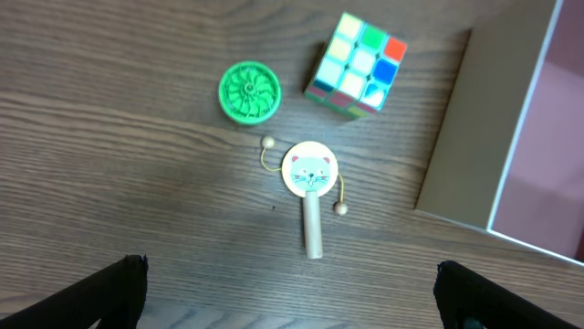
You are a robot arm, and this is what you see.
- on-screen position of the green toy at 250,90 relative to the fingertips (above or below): Above
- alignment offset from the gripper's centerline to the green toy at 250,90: Left: 3 cm, up: 2 cm
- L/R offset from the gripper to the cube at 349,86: Right: 4 cm
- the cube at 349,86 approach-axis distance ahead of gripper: 15 cm
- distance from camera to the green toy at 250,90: 24 cm
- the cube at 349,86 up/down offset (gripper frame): Up: 3 cm
